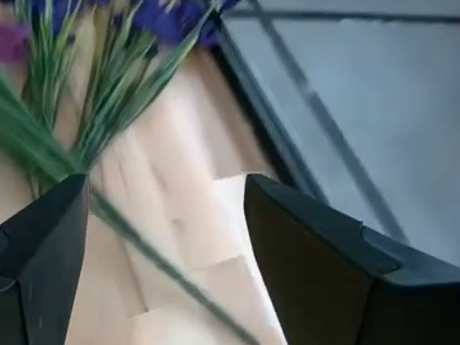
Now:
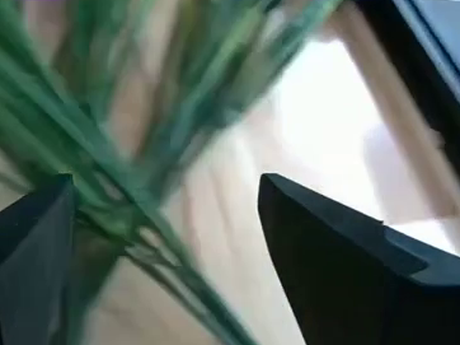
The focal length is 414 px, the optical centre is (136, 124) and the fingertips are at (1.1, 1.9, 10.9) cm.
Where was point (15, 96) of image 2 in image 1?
[5, 117]
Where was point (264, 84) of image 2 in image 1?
[148, 103]
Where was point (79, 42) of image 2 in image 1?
[35, 85]
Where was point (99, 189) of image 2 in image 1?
[55, 165]
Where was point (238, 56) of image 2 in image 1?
[131, 87]
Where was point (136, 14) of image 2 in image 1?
[68, 68]
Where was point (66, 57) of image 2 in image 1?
[27, 93]
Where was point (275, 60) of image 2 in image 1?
[153, 88]
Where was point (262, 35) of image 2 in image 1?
[145, 73]
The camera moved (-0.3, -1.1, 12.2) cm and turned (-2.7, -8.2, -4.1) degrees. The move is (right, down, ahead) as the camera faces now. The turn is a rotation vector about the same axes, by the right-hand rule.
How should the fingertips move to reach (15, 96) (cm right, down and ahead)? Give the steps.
Same point in image 1: (5, 117)
Lens distortion: small
Corrected for the turn = (5, 117) rotated by (2.7, 8.2, 4.1) degrees = (69, 91)
Shift in x = 69 - 15 = 54 px
Pixels from centre = 69 - 136 = -67 px
Depth = (focal length * move right - pixels from centre * move ahead) / shift = (414 * (-0.3) - (-67) * 12.2) / 54 = (-124.2 - (-817.4)) / 54 = 693.2 / 54 = 12.8 cm
Right of the camera = (x - centre x) * depth / focal length = (15 - 136) * 12.8 / 414 = -3.7 cm
Down from the camera = (y - centre y) * depth / focal length = (96 - 124) * 12.8 / 414 = -0.9 cm
From the fingertips = (right, down, depth) - fingertips = (-3.7, -0.9, 12.8) - (1.1, 1.9, 10.9) = (-4.8, -2.8, 1.9) cm
If I closed now, would that point be between the fingertips? no
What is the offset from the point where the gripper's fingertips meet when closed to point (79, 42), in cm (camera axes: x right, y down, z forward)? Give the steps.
Same point in image 1: (35, 85)
Lens distortion: small
Corrected for the turn = (35, 85) rotated by (2.7, 8.2, 4.1) degrees = (99, 61)
Shift in x = 99 - 79 = 20 px
Pixels from centre = 99 - 136 = -37 px
Depth = (focal length * move right - pixels from centre * move ahead) / shift = (414 * (-0.3) - (-37) * 12.2) / 20 = (-124.2 - (-451.4)) / 20 = 327.2 / 20 = 16.4 cm
Right of the camera = (x - centre x) * depth / focal length = (79 - 136) * 16.4 / 414 = -2.3 cm
Down from the camera = (y - centre y) * depth / focal length = (42 - 124) * 16.4 / 414 = -3.2 cm
From the fingertips = (right, down, depth) - fingertips = (-2.3, -3.2, 16.4) - (1.1, 1.9, 10.9) = (-3.4, -5.1, 5.5) cm
If I closed now, would that point be between the fingertips? no
